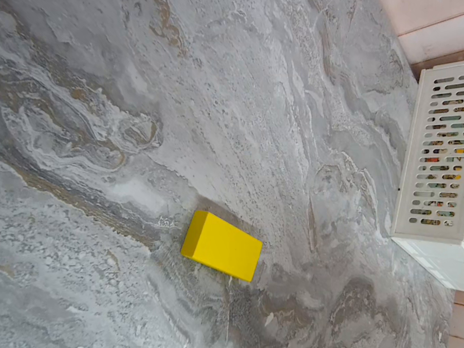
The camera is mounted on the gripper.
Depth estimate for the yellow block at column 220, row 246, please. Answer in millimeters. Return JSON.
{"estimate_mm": 235}
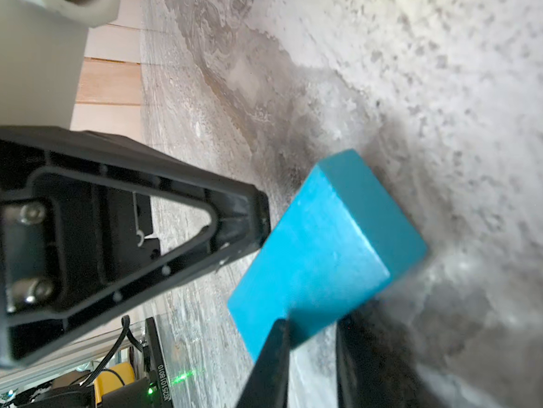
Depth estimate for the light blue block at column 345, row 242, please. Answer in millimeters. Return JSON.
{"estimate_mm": 71}
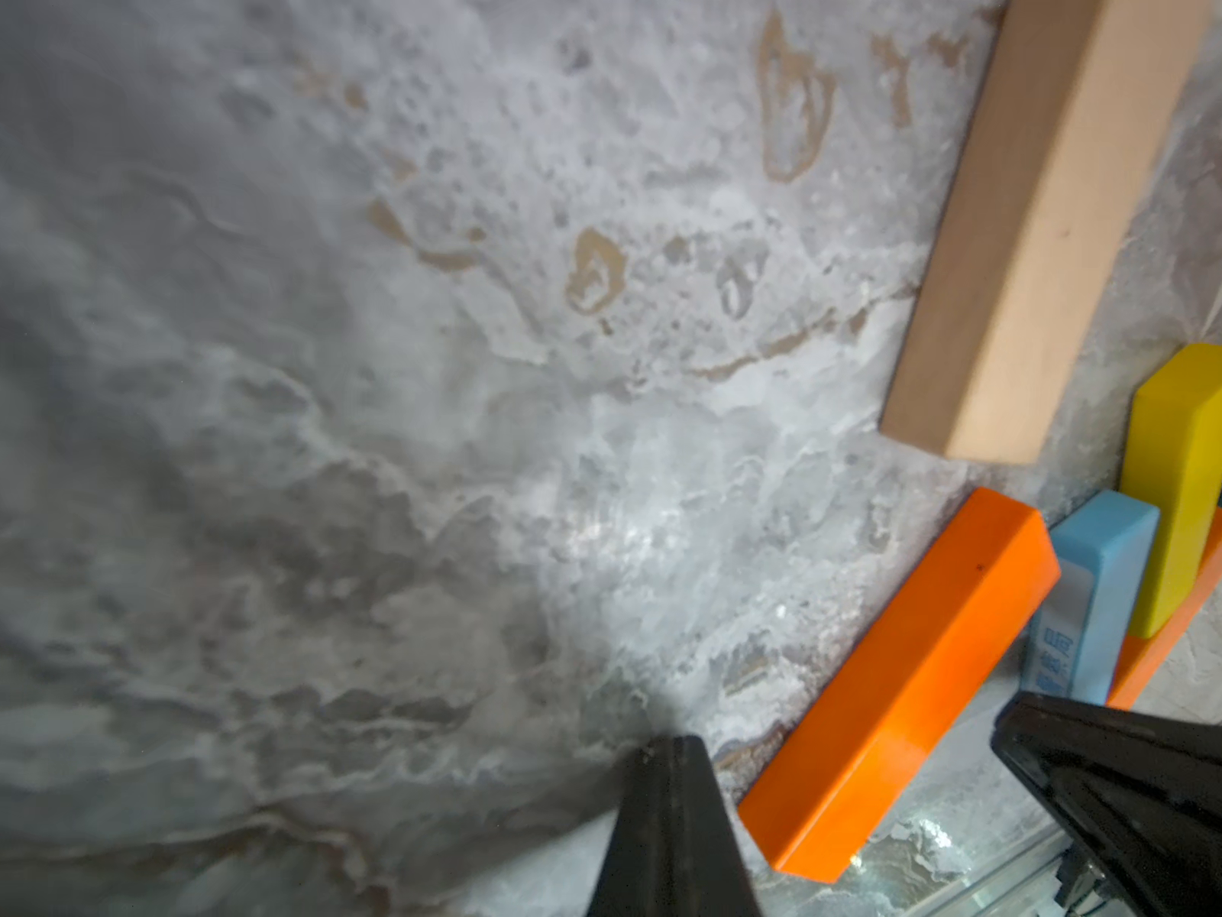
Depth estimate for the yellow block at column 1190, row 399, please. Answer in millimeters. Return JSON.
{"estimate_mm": 133}
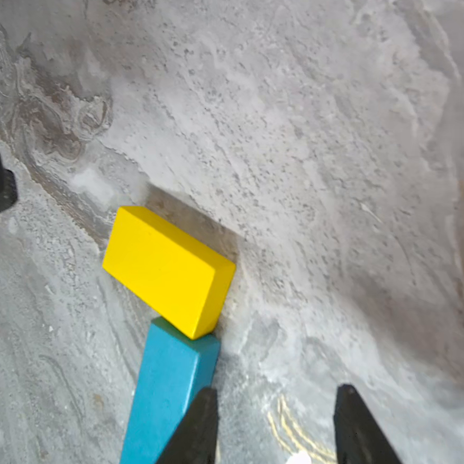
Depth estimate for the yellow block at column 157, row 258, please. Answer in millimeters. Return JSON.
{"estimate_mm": 150}
